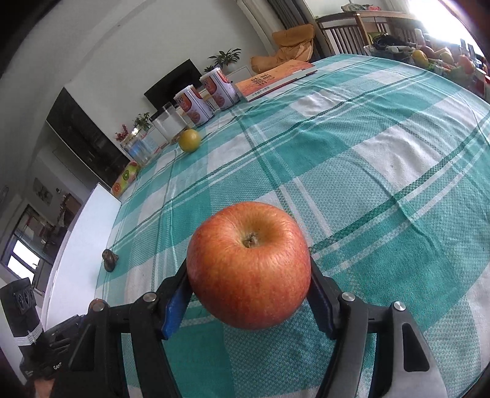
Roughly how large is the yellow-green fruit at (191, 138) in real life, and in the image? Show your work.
Physical size ≈ 4.9 cm
Edges: (181, 149), (198, 132)
Size in the image = √((198 - 181)² + (149 - 132)²) = 24 px
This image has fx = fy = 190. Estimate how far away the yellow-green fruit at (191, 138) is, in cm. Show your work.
Depth = focal length × physical size / size in the image = 190 × 4.9 / 24 = 38.8 cm
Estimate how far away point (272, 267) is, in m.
0.072
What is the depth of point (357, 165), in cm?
15.4
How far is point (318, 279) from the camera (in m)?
0.083
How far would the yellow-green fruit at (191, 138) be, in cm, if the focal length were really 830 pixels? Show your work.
Depth = focal length × physical size / size in the image = 830 × 4.9 / 24 = 169.5 cm
